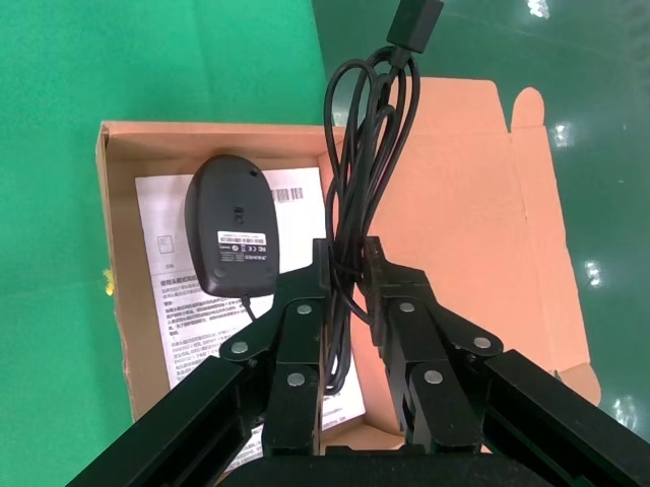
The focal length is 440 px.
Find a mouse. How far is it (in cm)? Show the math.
Position in the image: (233, 225)
Edge pixels: (225, 154), (238, 299)
Size in pixels = sqrt((238 - 225)^2 + (299 - 154)^2) = 146 px
Physical size ≈ 9.5 cm
Distance from the camera = focal length * physical size / size in pixels = 440 * 9.5 / 146 = 28.6 cm
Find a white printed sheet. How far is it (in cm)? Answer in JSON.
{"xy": [176, 304], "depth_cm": 29.2}
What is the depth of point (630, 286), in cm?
53.3
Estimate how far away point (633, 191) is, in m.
0.57
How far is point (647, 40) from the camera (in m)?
0.64
